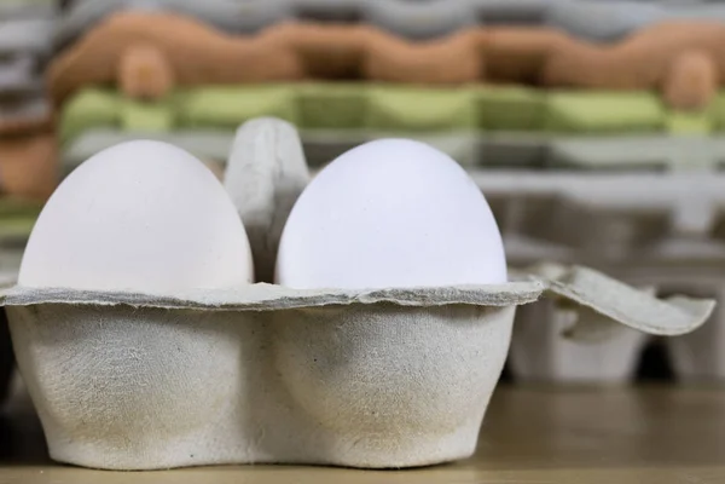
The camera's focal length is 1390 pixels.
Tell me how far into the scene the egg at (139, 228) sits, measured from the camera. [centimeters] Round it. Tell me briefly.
About 26 centimetres.
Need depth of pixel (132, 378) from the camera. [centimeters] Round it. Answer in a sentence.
That's 26 centimetres.
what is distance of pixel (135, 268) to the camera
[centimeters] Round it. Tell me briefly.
26 centimetres or so.
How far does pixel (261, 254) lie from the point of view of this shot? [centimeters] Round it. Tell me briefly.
About 28 centimetres from the camera.
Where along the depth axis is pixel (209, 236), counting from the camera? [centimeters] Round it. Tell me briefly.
26 centimetres from the camera.
